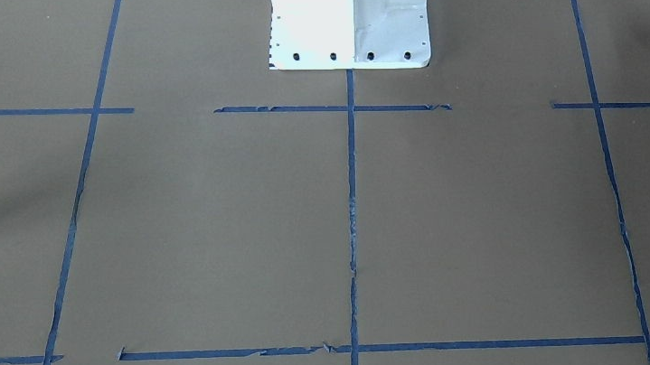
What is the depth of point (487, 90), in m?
1.026
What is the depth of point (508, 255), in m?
0.904
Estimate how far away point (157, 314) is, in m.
0.843
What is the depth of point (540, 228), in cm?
92.2
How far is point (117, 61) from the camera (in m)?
1.016
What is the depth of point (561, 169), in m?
0.970
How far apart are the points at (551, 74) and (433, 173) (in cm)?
28.8
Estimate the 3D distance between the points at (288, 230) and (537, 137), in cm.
41.8
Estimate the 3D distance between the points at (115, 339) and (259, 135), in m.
0.370
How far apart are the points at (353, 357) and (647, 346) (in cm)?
40.2
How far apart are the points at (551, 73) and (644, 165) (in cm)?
22.2
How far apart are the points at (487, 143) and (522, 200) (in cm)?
11.2
